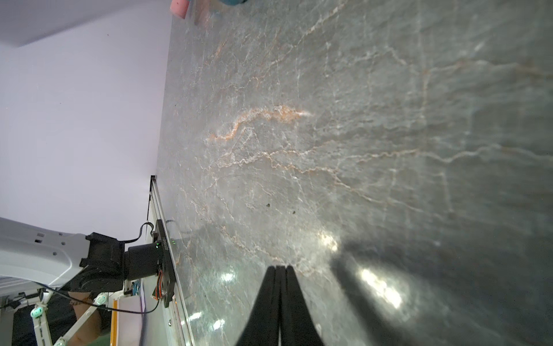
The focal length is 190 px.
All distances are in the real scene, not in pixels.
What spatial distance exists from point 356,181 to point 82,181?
2.510 feet

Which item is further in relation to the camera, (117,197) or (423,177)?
(117,197)

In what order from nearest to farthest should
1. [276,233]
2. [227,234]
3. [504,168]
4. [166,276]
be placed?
[504,168]
[276,233]
[227,234]
[166,276]

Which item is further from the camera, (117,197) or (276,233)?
(117,197)

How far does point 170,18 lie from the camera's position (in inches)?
20.77

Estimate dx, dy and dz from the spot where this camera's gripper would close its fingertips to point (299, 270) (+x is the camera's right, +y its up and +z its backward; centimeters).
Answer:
(1.3, -0.8, -2.4)

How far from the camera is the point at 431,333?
6.9 centimetres

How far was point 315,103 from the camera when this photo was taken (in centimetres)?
11.4

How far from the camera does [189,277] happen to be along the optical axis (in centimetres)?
28.9

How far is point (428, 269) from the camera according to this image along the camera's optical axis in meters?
0.070

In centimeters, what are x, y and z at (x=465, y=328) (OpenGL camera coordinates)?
(6.1, -4.8, -6.2)

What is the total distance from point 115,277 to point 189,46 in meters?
0.415

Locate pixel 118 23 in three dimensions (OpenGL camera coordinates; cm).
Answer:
(-39.9, 33.9, -48.4)

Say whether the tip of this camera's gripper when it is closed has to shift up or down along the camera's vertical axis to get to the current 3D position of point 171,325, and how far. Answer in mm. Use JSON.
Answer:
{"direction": "down", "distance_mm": 223}

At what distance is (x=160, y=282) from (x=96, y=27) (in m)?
0.578

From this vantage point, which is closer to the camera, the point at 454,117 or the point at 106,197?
the point at 454,117

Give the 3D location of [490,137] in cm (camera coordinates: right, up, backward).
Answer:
(6.6, 0.9, -6.0)

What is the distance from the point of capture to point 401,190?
3.07 inches

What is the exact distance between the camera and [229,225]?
7.66 inches

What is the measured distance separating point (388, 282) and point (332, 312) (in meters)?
0.037

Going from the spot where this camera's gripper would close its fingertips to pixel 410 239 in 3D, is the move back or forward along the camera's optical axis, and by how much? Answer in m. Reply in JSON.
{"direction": "back", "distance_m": 0.020}

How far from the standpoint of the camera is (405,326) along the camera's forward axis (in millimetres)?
75

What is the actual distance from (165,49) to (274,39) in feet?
1.798

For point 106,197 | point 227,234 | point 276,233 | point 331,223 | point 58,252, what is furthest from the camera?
point 106,197

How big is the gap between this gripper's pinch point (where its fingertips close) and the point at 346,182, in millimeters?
56

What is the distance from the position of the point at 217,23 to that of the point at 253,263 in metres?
0.263

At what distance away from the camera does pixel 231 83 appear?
20.5 centimetres
